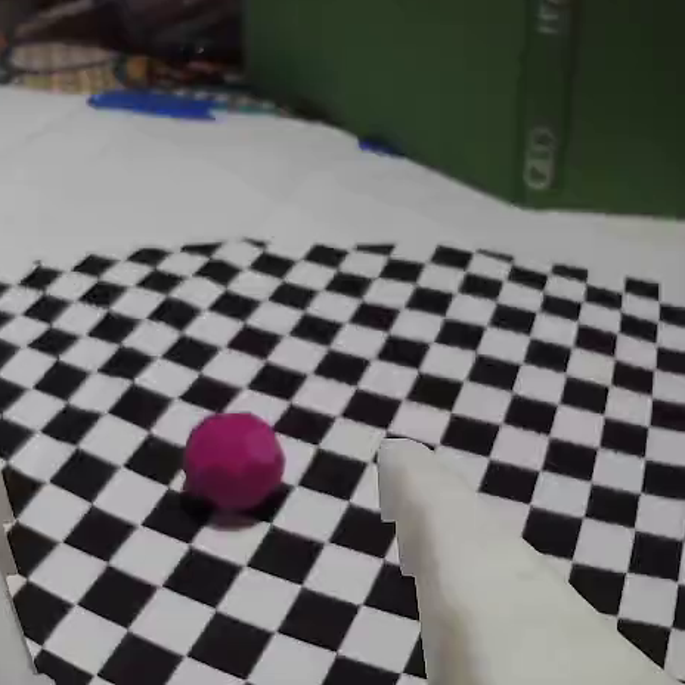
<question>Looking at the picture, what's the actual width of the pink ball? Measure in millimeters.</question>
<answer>It's about 32 mm across.</answer>
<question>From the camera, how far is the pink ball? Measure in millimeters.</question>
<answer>Depth: 252 mm.</answer>
